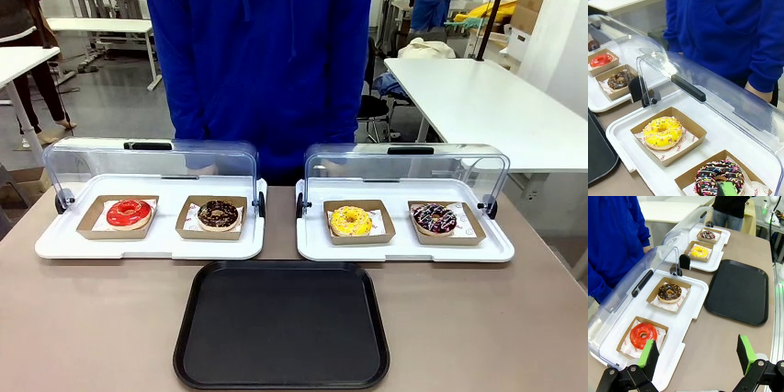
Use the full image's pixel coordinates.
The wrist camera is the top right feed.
1. Depth order question: does the shallow brown cardboard box near <693, 139> come after the point at <780, 137> going away from the camera? Return JSON.
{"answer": true}
2. Which one's nearer, the point at <656, 125> or the point at <688, 184>? Return JSON.
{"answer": "point at <688, 184>"}
3. how far between the point at <591, 97> and the shallow brown cardboard box near <693, 139>
Give it in inches. Return JSON.
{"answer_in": 16}
4. Estimate depth: the yellow-iced donut near <662, 132>. Give it in inches. Return JSON.
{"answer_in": 23}
